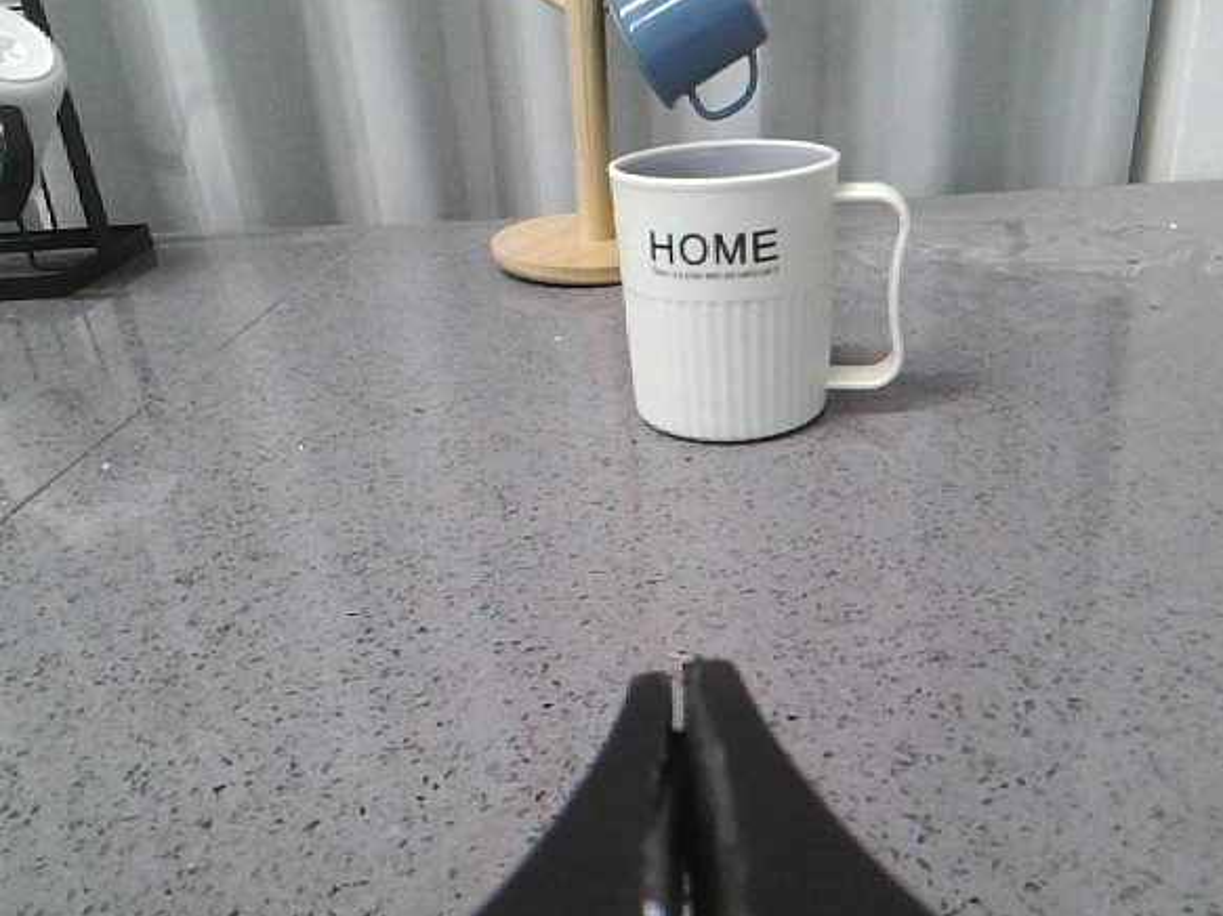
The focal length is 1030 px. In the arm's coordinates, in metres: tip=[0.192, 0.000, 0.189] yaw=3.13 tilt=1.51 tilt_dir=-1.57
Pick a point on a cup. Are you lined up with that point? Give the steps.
Cup: at (726, 297)
Going straight down, the gripper lands: below the image
Gap right in the image ≈ 0.014 m
Gap up in the image ≈ 0.260 m
Image right, in the arm's axes = (cos(yaw), sin(yaw)) = (cos(3.13), sin(3.13)) = (-1.000, 0.012)
Image up, in the arm's axes = (-sin(yaw), cos(yaw)) = (-0.012, -1.000)
Move = gap right · image right + gap up · image up = 0.014 · (-1.000, 0.012) + 0.260 · (-0.012, -1.000) = (-0.017, -0.260) m
Goal = tip + move = (0.192, 0.000) + (-0.017, -0.260) = (0.175, -0.260) m
Length of the move = √((-0.017)² + (-0.260)²) = 0.261 m
Lined up (within 0.02 m)? 0.261 ≥ 0.02, so no
